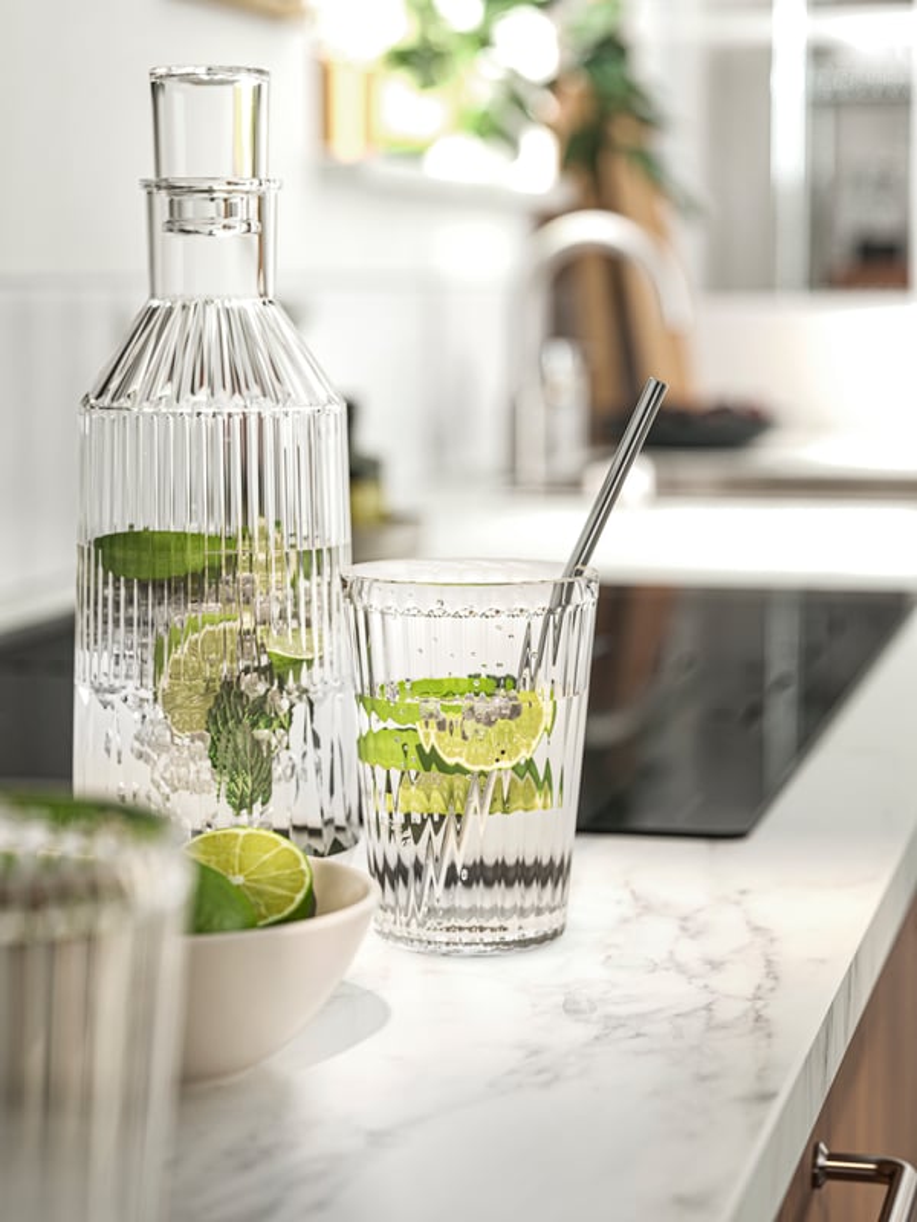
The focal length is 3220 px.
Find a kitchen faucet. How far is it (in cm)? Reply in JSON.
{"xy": [537, 315], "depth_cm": 293.2}
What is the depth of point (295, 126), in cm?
232.7
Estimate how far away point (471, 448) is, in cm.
291.1
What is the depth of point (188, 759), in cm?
106.4
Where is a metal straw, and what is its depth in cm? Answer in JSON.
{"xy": [598, 512], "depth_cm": 110.1}
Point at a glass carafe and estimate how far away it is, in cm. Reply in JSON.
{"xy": [214, 507], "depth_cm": 108.4}
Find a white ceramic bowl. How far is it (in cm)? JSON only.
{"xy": [271, 976], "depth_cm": 93.0}
